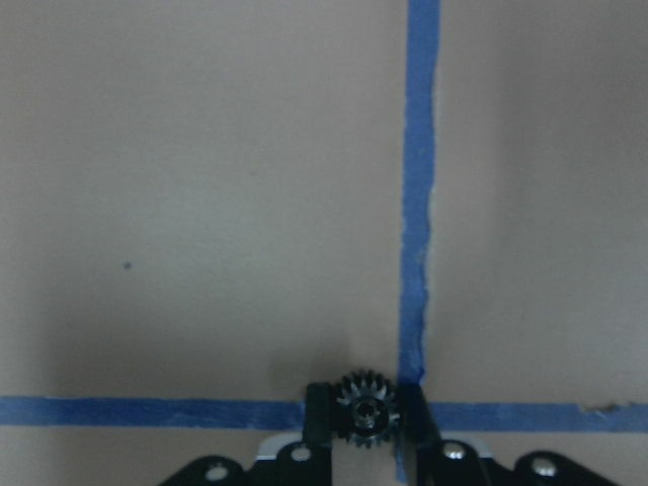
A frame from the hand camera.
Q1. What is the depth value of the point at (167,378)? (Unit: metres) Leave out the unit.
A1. 0.156

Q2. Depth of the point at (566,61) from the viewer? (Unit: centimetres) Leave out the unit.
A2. 14.3

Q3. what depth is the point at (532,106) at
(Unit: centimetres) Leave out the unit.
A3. 14.5

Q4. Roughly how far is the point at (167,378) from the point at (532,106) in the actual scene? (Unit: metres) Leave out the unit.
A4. 0.145

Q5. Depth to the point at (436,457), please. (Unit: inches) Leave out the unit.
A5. 4.3

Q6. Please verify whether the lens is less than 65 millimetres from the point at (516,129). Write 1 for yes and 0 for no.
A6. 0

